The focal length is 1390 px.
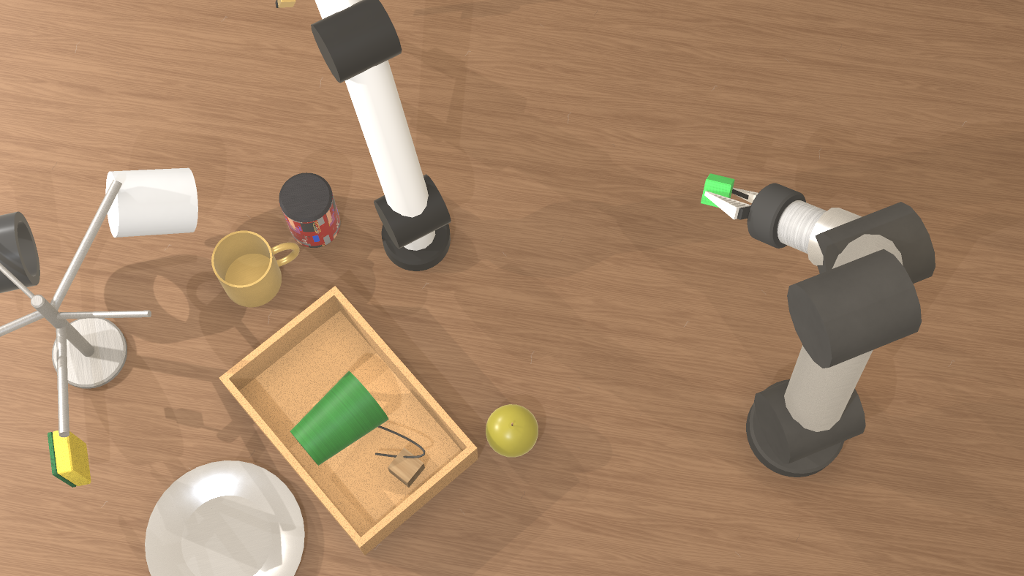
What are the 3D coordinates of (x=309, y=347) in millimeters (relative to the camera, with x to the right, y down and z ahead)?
(-285, 84, 1952)

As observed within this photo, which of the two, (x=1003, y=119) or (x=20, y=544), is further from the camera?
(x=1003, y=119)

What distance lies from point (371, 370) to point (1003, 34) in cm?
109.2

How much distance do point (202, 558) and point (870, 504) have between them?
2.977 ft

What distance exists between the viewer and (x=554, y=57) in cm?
210.5

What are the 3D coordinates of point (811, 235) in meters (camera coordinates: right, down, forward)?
(0.370, -0.066, 1.713)

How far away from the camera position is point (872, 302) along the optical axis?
148.4 centimetres

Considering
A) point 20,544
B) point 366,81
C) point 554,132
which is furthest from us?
point 554,132

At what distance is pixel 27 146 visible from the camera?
204.9 centimetres

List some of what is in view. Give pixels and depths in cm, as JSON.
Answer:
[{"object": "cup", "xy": [339, 419], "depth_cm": 182.2}]

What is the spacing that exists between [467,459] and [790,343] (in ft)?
1.612

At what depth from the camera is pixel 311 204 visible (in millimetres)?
1906

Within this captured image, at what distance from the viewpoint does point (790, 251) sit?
200.9 cm

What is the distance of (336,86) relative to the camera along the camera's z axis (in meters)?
2.085

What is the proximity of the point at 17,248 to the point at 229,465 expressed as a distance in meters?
0.399

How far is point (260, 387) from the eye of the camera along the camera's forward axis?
6.341ft

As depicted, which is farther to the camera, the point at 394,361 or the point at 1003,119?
the point at 1003,119

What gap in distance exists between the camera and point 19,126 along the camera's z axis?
6.755ft
